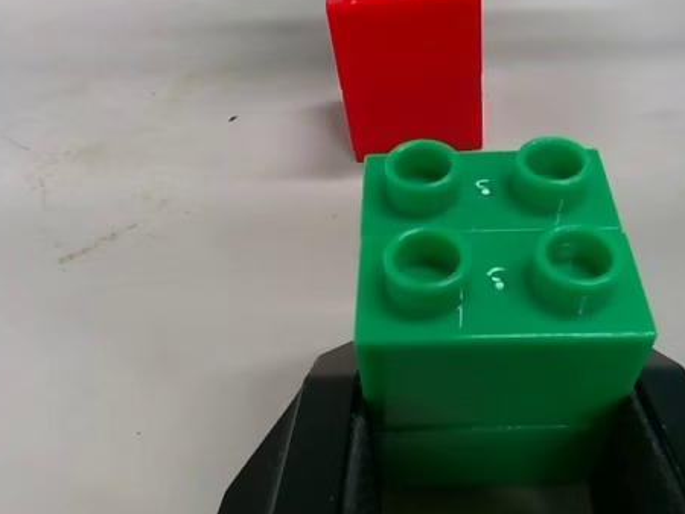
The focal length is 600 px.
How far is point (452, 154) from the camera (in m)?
0.08
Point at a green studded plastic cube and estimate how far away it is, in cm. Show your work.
Location: (503, 312)
Edge pixels: (360, 286), (640, 281)
Size in pixels = √((640 − 360)² + (286 − 281)²) = 280 px
Physical size ≈ 3.4 cm
Distance from the camera = focal length × physical size / size in pixels = 600 × 3.4 / 280 = 7.3 cm
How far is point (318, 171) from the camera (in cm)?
14.6
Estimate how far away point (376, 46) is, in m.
0.12
